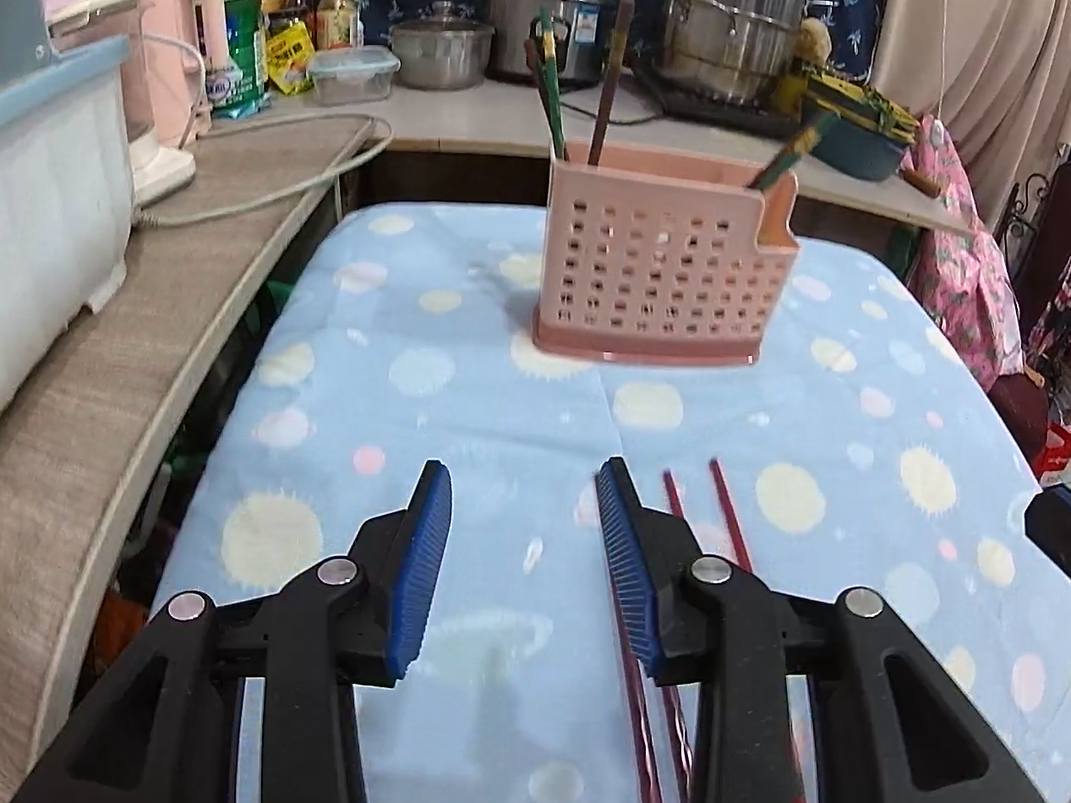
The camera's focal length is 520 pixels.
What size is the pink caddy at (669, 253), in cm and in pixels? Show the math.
Actual span ≈ 16.0 cm
Edge pixels: (658, 364), (680, 152)
Span in the image = √((680 − 658)² + (364 − 152)²) = 213 px
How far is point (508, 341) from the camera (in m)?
0.395
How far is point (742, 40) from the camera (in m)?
0.719
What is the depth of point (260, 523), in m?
0.257
